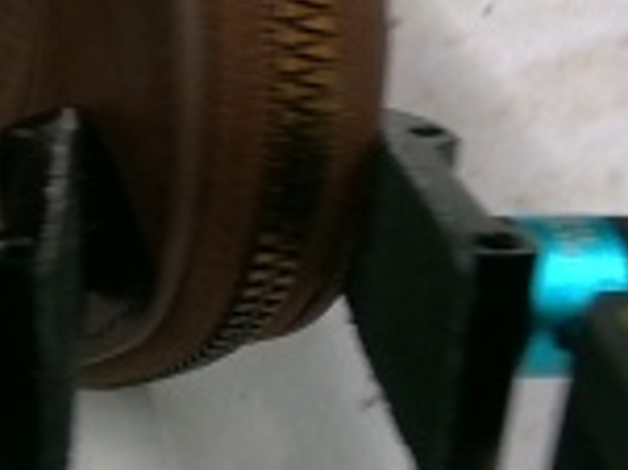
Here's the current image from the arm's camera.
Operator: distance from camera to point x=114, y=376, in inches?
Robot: 4.5 inches.
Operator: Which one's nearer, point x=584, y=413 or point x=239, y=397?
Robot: Point x=584, y=413.
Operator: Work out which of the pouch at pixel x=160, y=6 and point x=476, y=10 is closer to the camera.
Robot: The pouch at pixel x=160, y=6.
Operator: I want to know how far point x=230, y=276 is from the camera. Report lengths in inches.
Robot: 3.9 inches.
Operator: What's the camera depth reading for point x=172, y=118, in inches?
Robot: 3.7 inches.
